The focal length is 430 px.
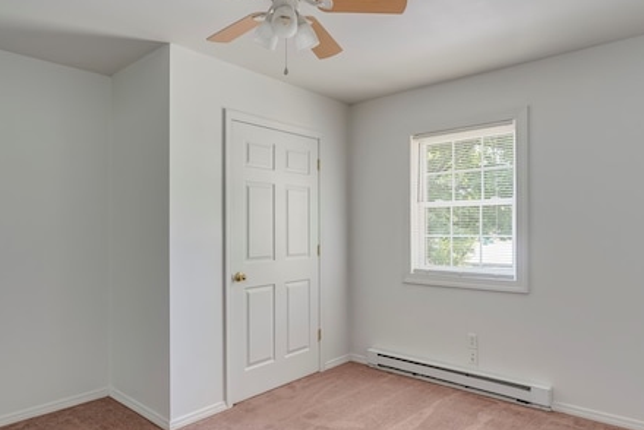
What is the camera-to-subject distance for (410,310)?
3.63m

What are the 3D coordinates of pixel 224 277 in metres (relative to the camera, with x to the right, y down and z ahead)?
(-0.69, 0.45, 3.05)

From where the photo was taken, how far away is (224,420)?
280 centimetres

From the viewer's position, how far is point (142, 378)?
9.70 feet

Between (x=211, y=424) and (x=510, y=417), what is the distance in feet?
6.43

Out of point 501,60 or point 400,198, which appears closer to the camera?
point 501,60

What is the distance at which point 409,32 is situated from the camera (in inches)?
103

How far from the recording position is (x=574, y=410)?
108 inches

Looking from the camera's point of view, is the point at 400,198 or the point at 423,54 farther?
the point at 400,198

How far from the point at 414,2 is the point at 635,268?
6.76 feet

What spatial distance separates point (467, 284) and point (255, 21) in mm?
2387

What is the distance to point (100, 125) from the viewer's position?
3361 mm

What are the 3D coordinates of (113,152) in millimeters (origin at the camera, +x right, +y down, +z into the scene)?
(-1588, -469, 3358)

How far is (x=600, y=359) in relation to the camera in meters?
2.67

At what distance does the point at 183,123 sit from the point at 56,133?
1018 mm

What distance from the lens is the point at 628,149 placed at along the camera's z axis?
2.62 m

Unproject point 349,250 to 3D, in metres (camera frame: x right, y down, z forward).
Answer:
(0.27, 0.35, 4.10)

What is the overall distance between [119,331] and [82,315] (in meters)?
0.29

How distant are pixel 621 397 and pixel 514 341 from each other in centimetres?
70

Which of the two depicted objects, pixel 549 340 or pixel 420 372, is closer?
pixel 549 340

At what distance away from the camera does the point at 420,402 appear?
9.84 feet
